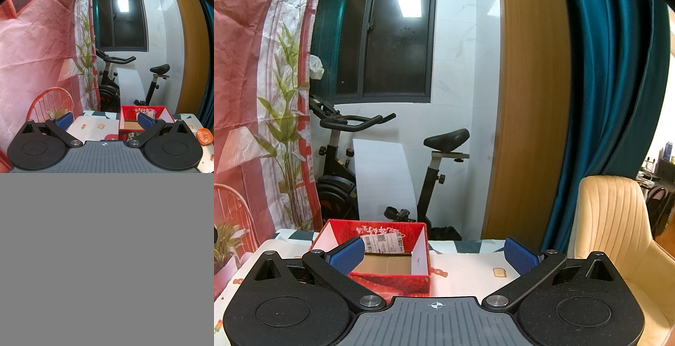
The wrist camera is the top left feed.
- I need to know which is nearer the camera, the red box @ (134, 131) or the tabletop @ (93, 128).
- the red box
- What is the range offset of the spot at (162, 103) behind the spot at (165, 127), in centimeters?
- ~127.3 cm
- Does the camera see the spot at (105, 81) from a shorter distance than the spot at (38, 91)? Reply YES or NO.
- NO
- Is the spot at (109, 89) less than 55 cm out from the lens? Reply YES or NO.
- NO
- Estimate the distance that separates the tabletop @ (93, 128) and the spot at (165, 127). (in centimeters)
- ~59.8 cm
- Give me the depth of the spot at (161, 102). (in centimeters)
- ~141.0 cm
